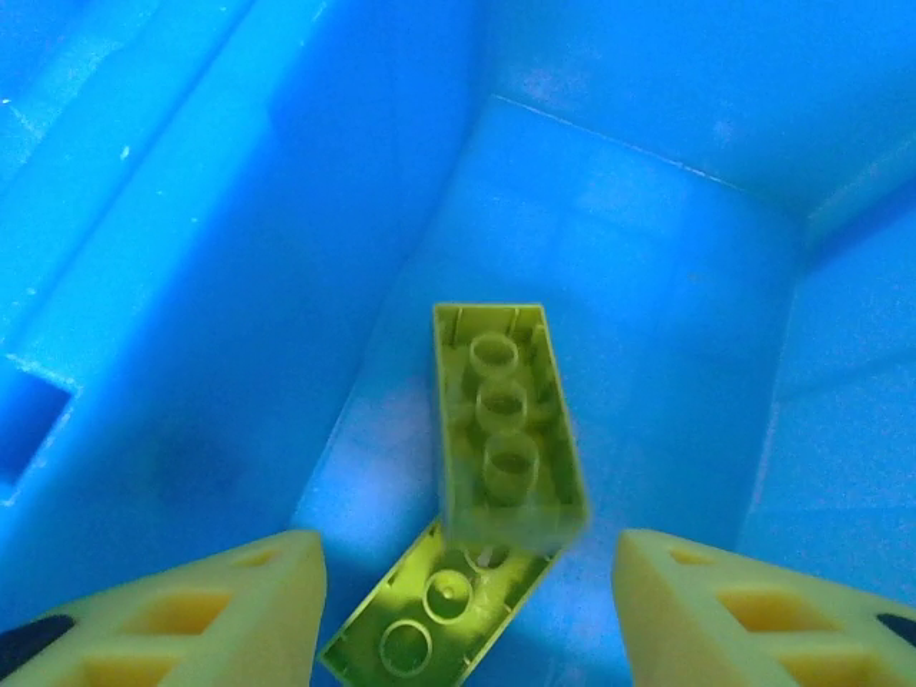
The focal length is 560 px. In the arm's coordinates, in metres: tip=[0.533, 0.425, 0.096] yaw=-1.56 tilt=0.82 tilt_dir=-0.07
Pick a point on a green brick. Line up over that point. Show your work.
Green brick: at (508, 431)
Spot straight below the gripper: (451, 556)
Offset right in the image ≈ 0.012 m
Offset up in the image ≈ 0.027 m
Image right, in the arm's axes = (cos(yaw), sin(yaw)) = (cos(-1.56), sin(-1.56)) = (0.011, -1.000)
Image up, in the arm's axes = (-sin(yaw), cos(yaw)) = (1.000, 0.011)
Move = offset right · image right + offset up · image up = 0.012 · (0.011, -1.000) + 0.027 · (1.000, 0.011) = (0.027, -0.012) m
Target = tip + move = (0.533, 0.425) + (0.027, -0.012) = (0.560, 0.413) m
Distance to move = √(0.027² + (-0.012)²) = 0.030 m
Lined up already (within 0.02 m)? 0.030 ≥ 0.02, so no
